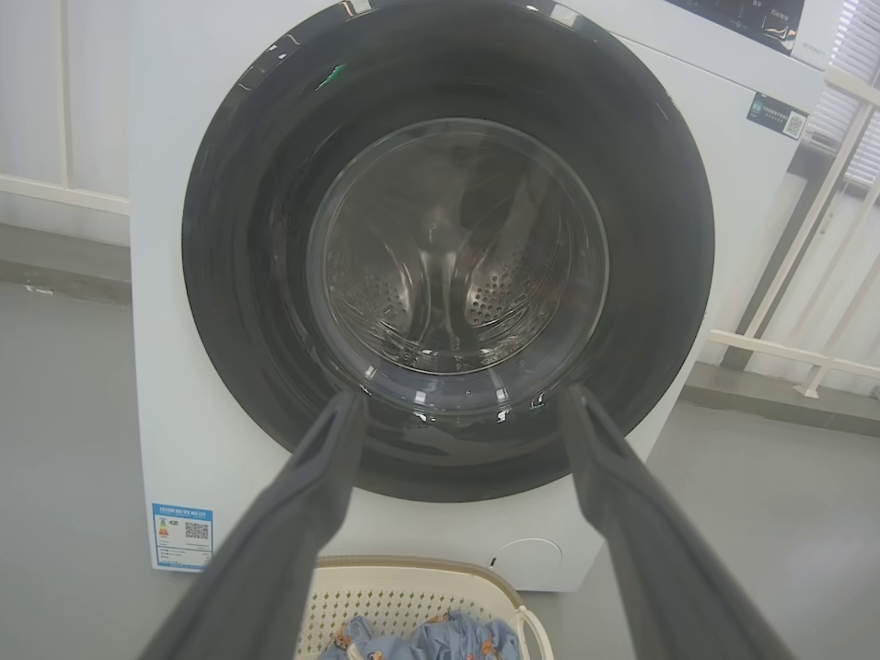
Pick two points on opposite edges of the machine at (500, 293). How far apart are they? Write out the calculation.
Physical span ≈ 59.3 cm
Opposite edges: (133, 293), (724, 293)
Span in pixels = 724 - 133 = 591 px
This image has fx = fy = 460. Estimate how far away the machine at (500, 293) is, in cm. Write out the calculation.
Depth = focal length * physical span / span in pixels = 460 * 59.3 / 591 = 46.2 cm
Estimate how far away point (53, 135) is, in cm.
111.0
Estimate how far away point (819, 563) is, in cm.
94.0
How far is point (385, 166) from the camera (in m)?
0.409
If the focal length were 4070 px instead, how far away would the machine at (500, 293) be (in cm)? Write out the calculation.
Depth = focal length * physical span / span in pixels = 4070 * 59.3 / 591 = 408.4 cm
